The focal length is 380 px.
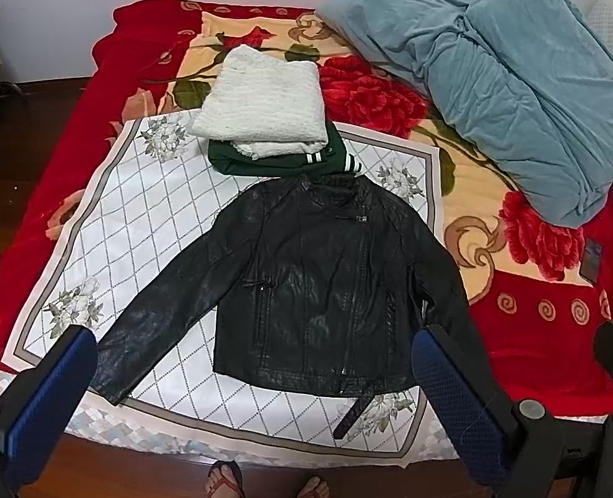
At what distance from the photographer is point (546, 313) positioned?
37.84 inches

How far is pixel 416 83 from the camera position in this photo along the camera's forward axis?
1281 mm

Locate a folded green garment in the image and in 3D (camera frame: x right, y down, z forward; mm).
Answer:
[281, 161], at (-68, -245, 1038)

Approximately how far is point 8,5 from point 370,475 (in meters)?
2.75

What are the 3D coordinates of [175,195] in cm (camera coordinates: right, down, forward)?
(-37.0, -15.0, 101.9)

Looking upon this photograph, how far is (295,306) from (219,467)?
0.74 meters

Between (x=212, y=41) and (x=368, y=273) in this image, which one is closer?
(x=368, y=273)

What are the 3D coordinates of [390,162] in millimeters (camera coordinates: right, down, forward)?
(261, -259, 1121)

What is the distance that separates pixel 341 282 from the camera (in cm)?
94.5

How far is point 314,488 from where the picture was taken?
1.15m

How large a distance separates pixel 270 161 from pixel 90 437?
0.87 metres

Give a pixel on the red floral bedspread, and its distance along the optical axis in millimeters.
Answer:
[555,328], 944 millimeters

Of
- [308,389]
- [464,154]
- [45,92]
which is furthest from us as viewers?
[45,92]

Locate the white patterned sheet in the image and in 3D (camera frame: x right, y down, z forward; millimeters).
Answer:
[149,217], at (-429, -84, 975)

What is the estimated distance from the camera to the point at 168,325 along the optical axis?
0.84 m

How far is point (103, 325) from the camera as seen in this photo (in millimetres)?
813

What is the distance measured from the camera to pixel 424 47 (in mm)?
1176

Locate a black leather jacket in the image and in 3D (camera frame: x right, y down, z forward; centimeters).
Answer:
[312,284], at (1.5, 8.8, 93.3)

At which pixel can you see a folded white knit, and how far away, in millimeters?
[262, 100], 983 millimeters

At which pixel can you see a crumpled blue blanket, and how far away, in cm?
(517,91), 108.1 cm

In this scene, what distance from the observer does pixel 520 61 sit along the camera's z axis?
1.07m

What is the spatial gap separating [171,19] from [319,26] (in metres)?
0.68

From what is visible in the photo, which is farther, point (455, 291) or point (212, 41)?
point (212, 41)
